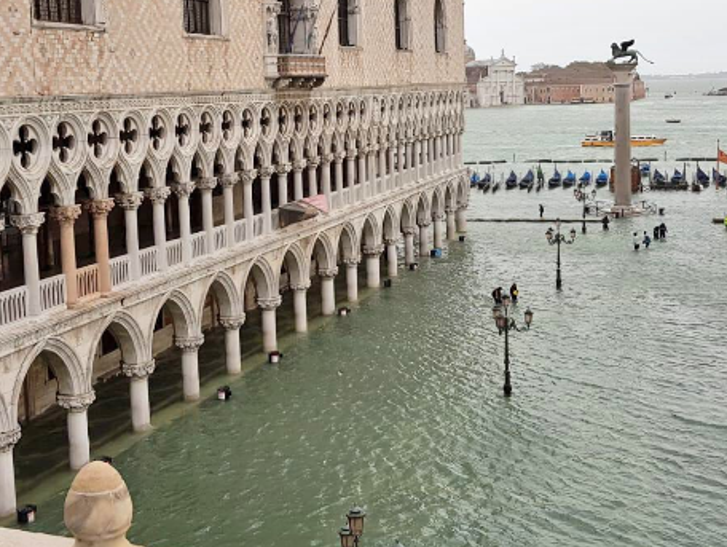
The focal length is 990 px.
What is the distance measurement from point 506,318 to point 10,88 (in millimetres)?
10178

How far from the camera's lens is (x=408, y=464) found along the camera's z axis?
16337 mm

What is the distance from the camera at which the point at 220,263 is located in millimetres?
20201

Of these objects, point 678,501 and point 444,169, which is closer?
point 678,501

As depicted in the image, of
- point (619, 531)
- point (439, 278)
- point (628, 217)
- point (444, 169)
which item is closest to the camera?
point (619, 531)

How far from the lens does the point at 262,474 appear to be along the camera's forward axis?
52.3 feet

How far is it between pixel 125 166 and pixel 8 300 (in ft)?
11.8

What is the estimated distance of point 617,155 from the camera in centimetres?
4620

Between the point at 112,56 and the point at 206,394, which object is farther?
the point at 206,394

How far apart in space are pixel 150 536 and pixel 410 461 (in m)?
4.59

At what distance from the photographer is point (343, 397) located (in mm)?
19758

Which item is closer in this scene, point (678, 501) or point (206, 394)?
point (678, 501)

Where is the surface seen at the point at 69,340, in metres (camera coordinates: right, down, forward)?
(-4.63, 1.05, 15.60)

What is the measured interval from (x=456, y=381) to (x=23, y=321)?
940 cm

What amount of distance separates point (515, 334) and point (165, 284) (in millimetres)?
9910

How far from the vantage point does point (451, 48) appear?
3899 centimetres

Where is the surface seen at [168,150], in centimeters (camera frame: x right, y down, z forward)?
(-364, -229, 1832)

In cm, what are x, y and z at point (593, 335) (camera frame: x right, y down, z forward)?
(565, 151, 2470)

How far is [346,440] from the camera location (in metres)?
17.4

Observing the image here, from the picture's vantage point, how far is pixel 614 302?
28.5m

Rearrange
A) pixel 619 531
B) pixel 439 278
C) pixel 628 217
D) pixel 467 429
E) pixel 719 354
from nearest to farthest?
pixel 619 531, pixel 467 429, pixel 719 354, pixel 439 278, pixel 628 217

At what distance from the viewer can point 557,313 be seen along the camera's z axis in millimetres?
27179

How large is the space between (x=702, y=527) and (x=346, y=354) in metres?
10.3
